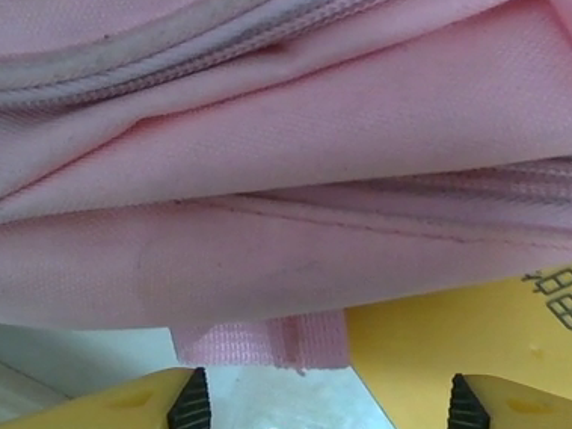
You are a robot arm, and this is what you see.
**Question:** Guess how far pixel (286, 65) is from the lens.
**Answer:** about 84 mm

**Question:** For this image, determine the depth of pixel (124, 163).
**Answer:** about 91 mm

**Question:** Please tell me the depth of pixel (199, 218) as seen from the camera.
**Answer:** about 98 mm

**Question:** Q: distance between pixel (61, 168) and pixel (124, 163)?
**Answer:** about 11 mm

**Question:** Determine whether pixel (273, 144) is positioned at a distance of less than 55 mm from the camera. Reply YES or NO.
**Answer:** NO

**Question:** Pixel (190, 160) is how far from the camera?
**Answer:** about 90 mm

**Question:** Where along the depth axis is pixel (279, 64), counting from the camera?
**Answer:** about 84 mm

